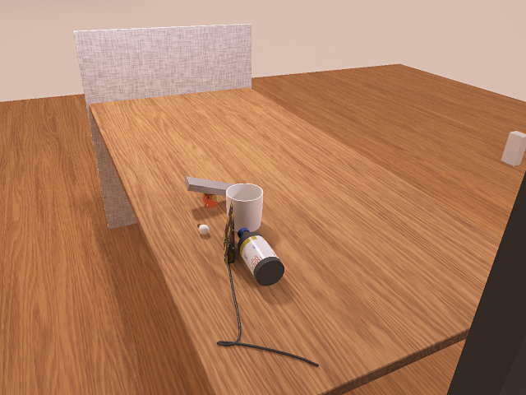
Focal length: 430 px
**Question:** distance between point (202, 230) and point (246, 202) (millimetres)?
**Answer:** 136

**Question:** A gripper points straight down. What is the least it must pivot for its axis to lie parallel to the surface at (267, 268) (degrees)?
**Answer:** 0

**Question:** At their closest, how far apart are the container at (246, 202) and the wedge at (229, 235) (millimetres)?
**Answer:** 23

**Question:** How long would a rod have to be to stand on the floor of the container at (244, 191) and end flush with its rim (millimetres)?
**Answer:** 97

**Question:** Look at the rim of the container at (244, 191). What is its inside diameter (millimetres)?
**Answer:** 94

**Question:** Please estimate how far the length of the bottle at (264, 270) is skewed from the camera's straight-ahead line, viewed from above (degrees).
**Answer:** 24

